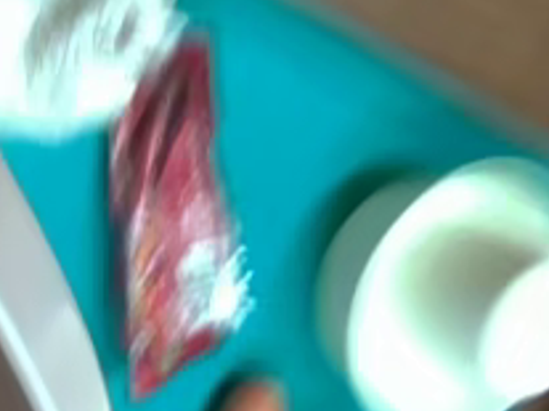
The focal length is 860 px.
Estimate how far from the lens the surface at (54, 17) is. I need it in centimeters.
28.4cm
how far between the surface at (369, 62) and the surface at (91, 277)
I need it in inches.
6.0in
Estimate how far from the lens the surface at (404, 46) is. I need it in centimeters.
40.0cm
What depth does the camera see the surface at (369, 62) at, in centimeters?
38.7cm
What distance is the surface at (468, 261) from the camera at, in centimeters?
35.9cm
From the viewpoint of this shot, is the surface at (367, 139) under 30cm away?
no
